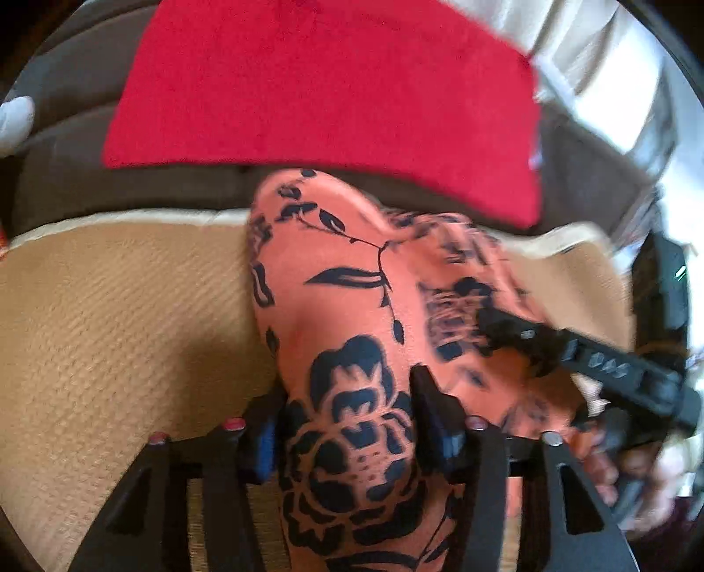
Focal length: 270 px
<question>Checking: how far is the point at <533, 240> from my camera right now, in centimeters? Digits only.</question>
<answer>49.0</answer>
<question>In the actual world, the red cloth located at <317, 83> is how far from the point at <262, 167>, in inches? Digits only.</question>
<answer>6.1</answer>
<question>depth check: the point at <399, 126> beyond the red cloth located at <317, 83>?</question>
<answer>yes</answer>
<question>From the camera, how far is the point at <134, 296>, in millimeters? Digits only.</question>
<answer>175</answer>
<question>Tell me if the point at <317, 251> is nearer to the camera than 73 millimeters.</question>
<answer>no</answer>
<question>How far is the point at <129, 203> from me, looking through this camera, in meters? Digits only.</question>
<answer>0.279</answer>
